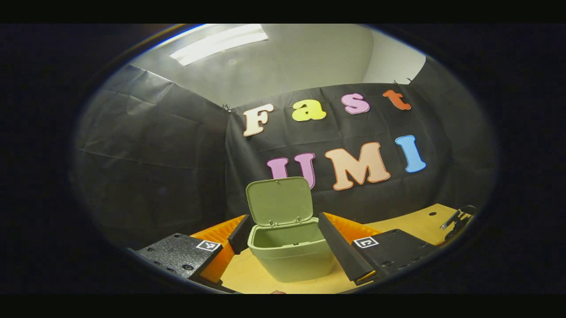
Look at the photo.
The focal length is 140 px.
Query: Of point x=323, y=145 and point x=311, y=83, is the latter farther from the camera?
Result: yes
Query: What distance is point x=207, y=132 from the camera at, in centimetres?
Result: About 87.5 centimetres from the camera.
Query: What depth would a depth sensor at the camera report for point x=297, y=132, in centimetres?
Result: Its depth is about 88.6 centimetres.
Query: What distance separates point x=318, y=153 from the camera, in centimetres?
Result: About 79.9 centimetres.
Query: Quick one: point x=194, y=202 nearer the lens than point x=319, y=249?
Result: no
